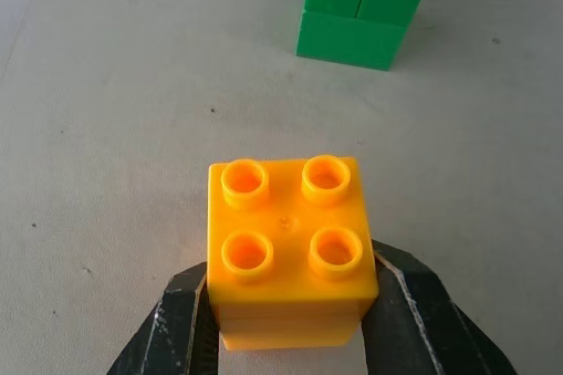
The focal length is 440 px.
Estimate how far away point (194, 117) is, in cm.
13.4
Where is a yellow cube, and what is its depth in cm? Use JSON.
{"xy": [292, 278], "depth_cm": 8.4}
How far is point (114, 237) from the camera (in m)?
0.121
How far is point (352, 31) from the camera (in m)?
0.132
